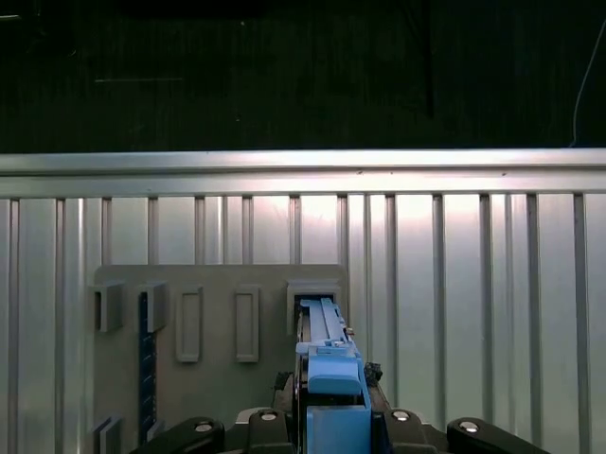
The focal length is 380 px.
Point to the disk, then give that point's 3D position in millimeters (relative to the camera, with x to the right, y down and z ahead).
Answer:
[327, 370], at (9, 49, 133)

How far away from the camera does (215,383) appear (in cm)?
30.1

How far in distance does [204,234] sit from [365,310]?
0.483 feet

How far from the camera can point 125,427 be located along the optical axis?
30.1 cm

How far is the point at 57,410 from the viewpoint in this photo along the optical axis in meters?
0.308

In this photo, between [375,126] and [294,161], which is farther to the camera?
[375,126]

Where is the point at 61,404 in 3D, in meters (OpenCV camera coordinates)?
(-0.200, 0.143, 0.308)

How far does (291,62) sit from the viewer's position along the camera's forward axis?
1.109 metres

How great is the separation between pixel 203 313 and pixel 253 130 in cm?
87.8

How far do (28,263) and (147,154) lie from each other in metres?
0.135

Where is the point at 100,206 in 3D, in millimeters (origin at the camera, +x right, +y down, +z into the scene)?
(-168, -21, 312)

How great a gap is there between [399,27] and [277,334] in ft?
3.645

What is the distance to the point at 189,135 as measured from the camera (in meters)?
1.101

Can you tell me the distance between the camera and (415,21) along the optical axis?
111.3 centimetres

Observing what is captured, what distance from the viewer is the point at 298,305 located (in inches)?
10.40

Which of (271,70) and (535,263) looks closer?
(535,263)

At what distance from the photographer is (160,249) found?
31.1 centimetres
